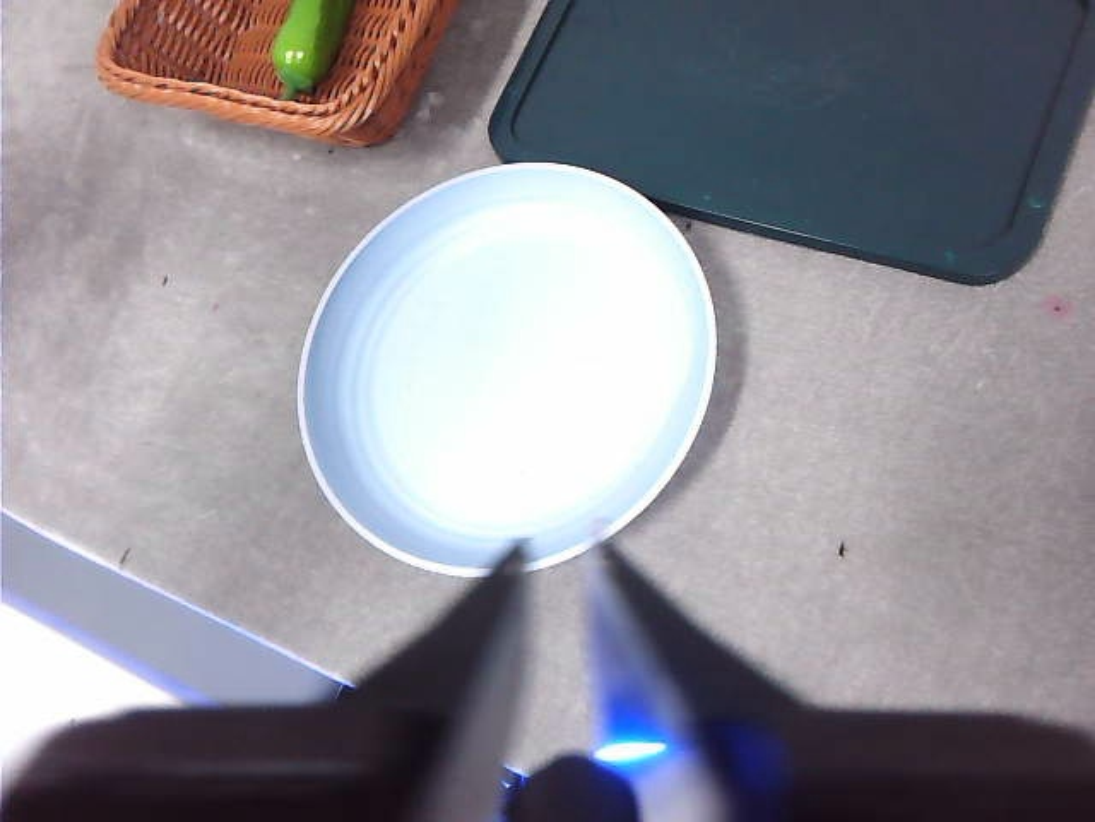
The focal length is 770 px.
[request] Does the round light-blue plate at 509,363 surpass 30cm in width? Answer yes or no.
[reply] no
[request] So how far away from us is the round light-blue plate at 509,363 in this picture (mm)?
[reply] 377mm
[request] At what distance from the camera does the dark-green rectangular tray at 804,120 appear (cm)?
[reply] 37.0cm
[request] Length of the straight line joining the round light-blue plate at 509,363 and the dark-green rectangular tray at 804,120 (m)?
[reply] 0.183m
